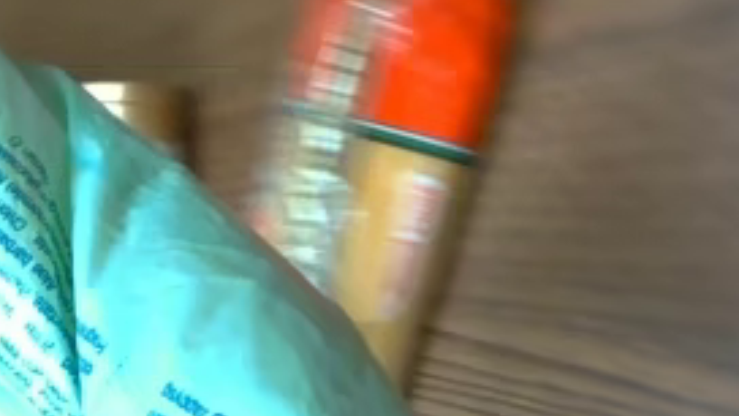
Measured from the camera, the closer of point (x=256, y=188) and point (x=115, y=164) is point (x=115, y=164).
Relative to the camera, point (x=69, y=341) sits at a depth of 85 millimeters.
Looking through the camera, point (x=262, y=153) is about 380 millimeters away.
By my estimate, point (x=50, y=414) is 88 millimeters from the camera.
From where the picture was taken, point (x=137, y=406) is about 77 millimeters away.
Relative to the camera, point (x=107, y=354) sits at a depth of 80 millimeters.
distance from point (x=69, y=341) to point (x=115, y=164) is roughly 22 millimeters
